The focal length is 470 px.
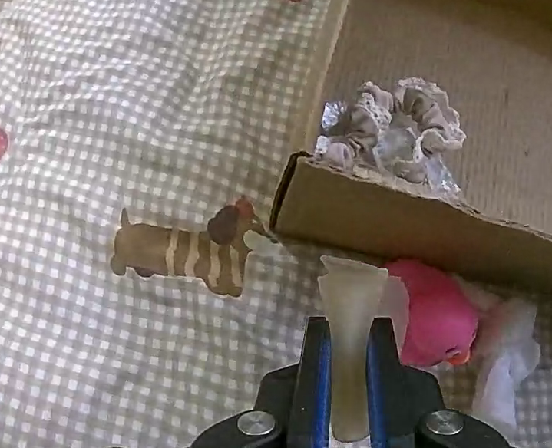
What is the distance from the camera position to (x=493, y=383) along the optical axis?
17.4cm

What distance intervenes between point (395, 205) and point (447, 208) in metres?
0.015

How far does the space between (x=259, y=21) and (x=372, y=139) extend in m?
0.106

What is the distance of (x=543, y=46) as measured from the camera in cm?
25.5

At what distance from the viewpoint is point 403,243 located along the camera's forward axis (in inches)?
6.69

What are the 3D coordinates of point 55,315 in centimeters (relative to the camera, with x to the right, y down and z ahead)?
(-9.5, 3.9, 18.5)

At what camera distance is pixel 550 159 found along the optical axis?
0.234 m

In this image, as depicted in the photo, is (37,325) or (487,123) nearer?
(37,325)

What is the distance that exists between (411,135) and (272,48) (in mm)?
94

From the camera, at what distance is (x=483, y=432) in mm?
71

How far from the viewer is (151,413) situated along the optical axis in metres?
0.169

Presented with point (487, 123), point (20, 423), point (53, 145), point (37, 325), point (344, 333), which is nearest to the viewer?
point (344, 333)

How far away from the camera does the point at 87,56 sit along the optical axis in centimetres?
23.3

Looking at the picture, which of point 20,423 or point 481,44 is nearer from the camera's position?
point 20,423

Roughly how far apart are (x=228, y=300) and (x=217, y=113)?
0.092 meters

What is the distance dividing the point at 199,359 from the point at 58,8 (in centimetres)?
21.8

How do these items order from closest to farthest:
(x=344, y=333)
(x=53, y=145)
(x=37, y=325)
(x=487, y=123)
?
(x=344, y=333), (x=37, y=325), (x=53, y=145), (x=487, y=123)

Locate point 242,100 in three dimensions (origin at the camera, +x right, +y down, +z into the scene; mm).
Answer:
(-17, -61, 231)

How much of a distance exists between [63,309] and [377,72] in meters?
0.193

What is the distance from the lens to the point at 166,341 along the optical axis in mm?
186

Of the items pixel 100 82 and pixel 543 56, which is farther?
pixel 543 56

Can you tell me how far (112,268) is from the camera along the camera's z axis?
0.197 meters

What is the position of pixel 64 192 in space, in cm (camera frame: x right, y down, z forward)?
(-10.0, -1.4, 20.7)
